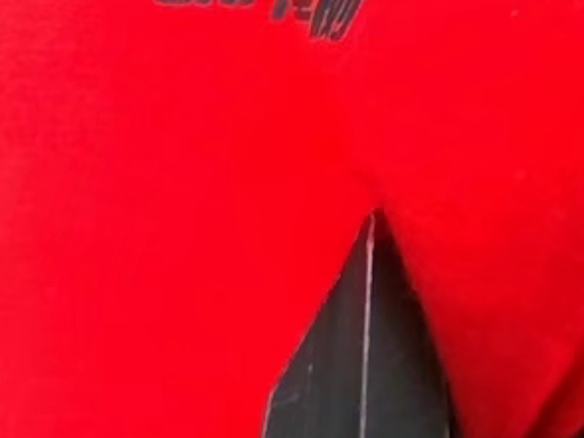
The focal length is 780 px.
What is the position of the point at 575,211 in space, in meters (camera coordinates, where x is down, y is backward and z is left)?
(-0.001, -0.063, -0.024)

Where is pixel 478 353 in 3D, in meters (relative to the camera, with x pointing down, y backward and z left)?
(0.011, -0.065, -0.016)

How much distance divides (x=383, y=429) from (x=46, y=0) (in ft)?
0.335

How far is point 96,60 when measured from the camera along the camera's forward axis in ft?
0.419

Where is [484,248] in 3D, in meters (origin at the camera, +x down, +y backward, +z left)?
(0.003, -0.067, -0.017)

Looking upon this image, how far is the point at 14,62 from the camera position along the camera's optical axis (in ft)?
0.448

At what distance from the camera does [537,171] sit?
6.4 centimetres

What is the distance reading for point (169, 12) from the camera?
119mm

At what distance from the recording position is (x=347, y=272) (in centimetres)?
7.1

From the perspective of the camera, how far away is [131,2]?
0.124m

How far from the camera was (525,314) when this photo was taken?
0.213ft

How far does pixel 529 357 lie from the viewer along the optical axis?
6.4 centimetres

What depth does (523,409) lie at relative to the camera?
0.063 m

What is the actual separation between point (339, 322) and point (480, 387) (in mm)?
13
